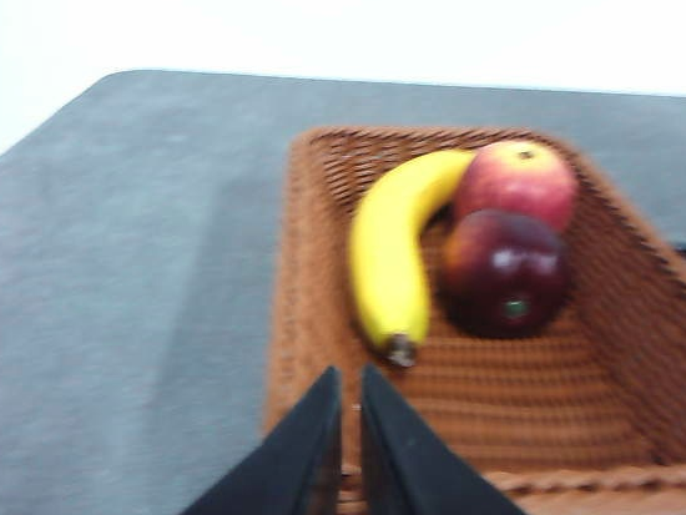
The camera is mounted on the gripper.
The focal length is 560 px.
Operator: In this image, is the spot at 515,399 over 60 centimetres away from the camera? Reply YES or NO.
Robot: NO
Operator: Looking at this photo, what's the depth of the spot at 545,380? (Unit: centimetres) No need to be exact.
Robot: 28 centimetres
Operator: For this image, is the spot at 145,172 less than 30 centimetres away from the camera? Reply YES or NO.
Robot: NO
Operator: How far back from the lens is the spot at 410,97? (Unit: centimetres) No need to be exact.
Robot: 66 centimetres
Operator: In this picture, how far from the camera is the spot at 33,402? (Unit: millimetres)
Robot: 261 millimetres
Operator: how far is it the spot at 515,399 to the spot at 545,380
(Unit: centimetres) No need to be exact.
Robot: 2 centimetres
